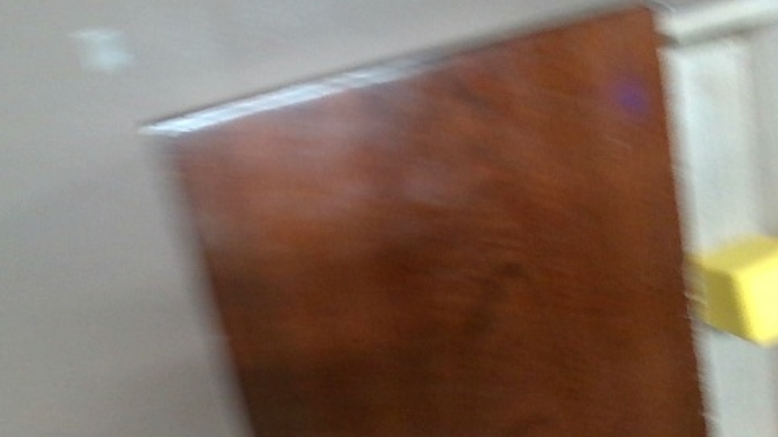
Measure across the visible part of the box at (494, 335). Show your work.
Real size ~ 24.6 cm
Endpoints: (240, 400), (686, 288)
Apparent size = sqrt((686 - 240)**2 + (400 - 288)**2) = 460 px
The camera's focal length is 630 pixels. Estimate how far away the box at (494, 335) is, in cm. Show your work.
Distance from the camera = focal length * real size / apparent size = 630 * 24.6 / 460 = 33.7 cm
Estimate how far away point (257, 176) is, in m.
0.311
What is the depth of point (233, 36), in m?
0.492
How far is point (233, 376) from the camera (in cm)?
33.1
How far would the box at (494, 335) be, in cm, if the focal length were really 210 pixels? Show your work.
Distance from the camera = focal length * real size / apparent size = 210 * 24.6 / 460 = 11.2 cm
